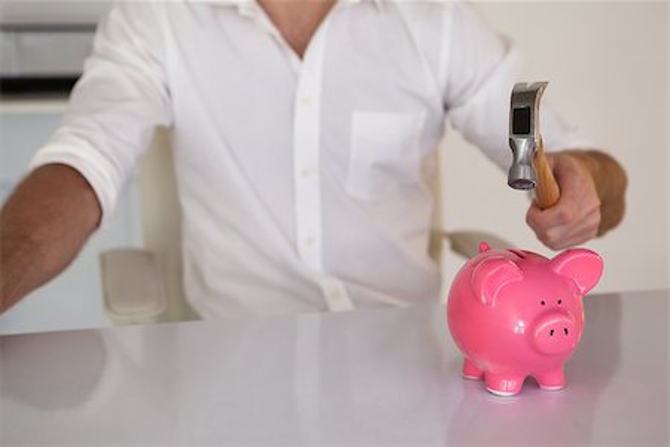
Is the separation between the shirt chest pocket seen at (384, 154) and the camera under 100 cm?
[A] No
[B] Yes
[A] No
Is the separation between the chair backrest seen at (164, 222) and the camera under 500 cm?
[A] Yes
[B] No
[A] Yes
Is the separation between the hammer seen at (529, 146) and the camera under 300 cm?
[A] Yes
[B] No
[A] Yes
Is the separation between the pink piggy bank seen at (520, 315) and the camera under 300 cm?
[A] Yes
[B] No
[A] Yes
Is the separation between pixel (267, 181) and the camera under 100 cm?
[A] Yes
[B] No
[B] No
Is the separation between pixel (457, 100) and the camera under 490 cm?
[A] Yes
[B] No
[A] Yes
